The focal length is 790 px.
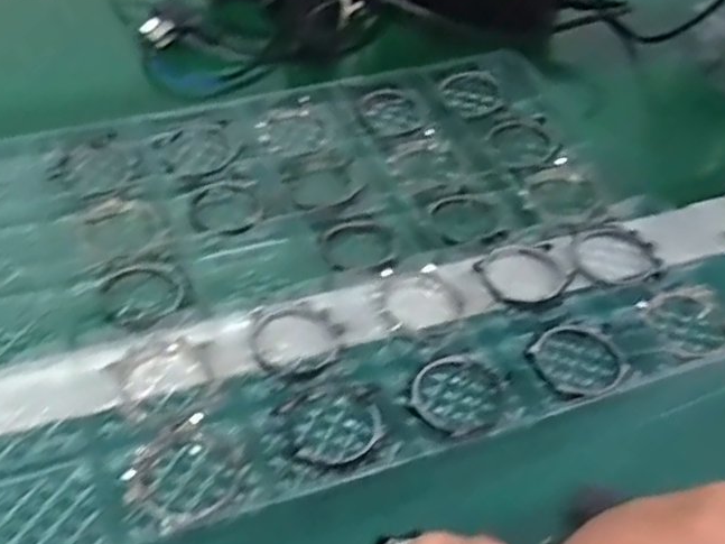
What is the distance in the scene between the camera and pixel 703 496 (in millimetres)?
304

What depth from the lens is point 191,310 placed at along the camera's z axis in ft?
1.376

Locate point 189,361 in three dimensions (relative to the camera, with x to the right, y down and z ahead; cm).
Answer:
(-8.9, 4.6, 40.1)

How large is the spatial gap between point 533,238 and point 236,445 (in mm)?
227

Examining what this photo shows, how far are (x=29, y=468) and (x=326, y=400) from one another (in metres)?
0.144

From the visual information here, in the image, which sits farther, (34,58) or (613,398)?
(34,58)

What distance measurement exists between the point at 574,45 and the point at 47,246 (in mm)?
476

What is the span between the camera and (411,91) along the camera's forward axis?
22.99 inches

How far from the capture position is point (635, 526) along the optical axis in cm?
30.5

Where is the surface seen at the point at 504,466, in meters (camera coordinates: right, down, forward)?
(0.071, 0.098, 0.398)

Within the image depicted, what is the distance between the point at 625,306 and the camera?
0.449 meters

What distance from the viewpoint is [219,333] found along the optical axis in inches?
16.23

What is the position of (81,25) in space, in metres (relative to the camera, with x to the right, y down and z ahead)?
(-0.249, -0.217, 0.700)

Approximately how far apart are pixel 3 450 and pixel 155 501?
0.079m

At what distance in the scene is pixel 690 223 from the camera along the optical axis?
51.3 centimetres

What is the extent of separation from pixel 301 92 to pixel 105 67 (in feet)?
0.805

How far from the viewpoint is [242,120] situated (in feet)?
1.800

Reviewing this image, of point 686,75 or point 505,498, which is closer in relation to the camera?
point 505,498

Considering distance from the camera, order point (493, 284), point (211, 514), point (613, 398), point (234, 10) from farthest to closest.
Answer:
point (234, 10) > point (493, 284) > point (613, 398) > point (211, 514)

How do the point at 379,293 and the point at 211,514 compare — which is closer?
the point at 211,514

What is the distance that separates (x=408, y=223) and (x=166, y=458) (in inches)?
8.31

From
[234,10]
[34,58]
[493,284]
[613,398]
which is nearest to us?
[613,398]

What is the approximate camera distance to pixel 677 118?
0.699 meters
